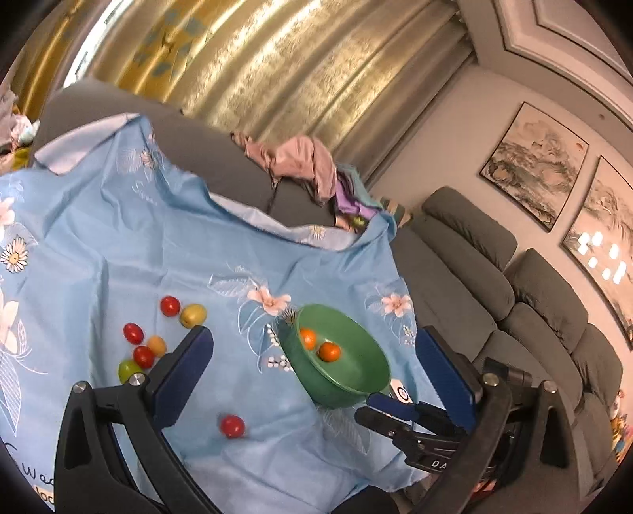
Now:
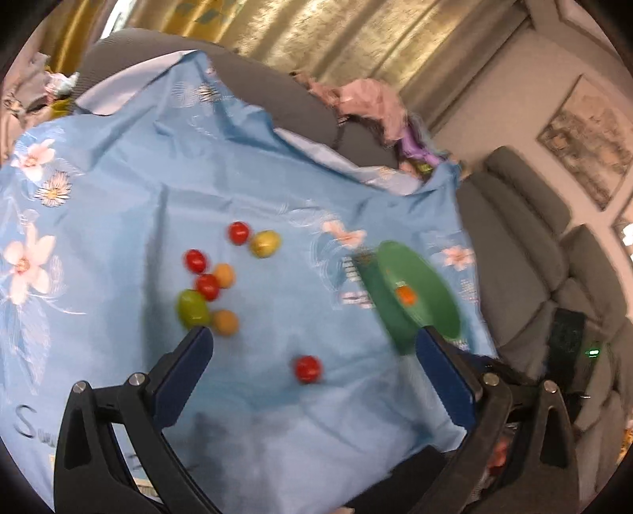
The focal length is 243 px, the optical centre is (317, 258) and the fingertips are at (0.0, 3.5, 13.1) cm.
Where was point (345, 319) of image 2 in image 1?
[268, 381]
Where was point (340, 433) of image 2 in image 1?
[268, 481]
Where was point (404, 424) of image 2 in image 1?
[335, 471]
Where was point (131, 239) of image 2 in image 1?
[80, 311]
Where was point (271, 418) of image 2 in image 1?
[200, 466]
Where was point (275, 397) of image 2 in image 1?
[202, 450]
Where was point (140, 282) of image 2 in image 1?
[88, 350]
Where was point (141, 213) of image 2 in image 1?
[87, 286]
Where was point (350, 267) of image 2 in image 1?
[273, 334]
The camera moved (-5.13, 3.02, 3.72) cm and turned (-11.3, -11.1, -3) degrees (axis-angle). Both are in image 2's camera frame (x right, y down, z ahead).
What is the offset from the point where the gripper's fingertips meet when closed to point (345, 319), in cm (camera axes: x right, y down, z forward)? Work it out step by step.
Match in image 1: (268, 381)
Lens distortion: too large to triangulate
Depth by eye ≈ 32.1 cm
Right of the camera ≈ 3.9 cm
Down from the camera ≈ 8.3 cm
Offset = (right, down, depth) − fingertips = (3.9, 8.3, 32.1) − (0.0, 3.5, 13.1) = (3.9, 4.8, 19.0) cm
Would closing now pinch that exact spot? no
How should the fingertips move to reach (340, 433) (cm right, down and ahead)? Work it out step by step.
Match in image 1: (268, 481)
Lens distortion: too large to triangulate
Depth by eye ≈ 20.6 cm
Right of the camera ≈ 2.4 cm
Down from the camera ≈ 18.5 cm
Offset = (right, down, depth) − fingertips = (2.4, 18.5, 20.6) − (0.0, 3.5, 13.1) = (2.4, 15.0, 7.5) cm
Would closing now pinch that exact spot? no
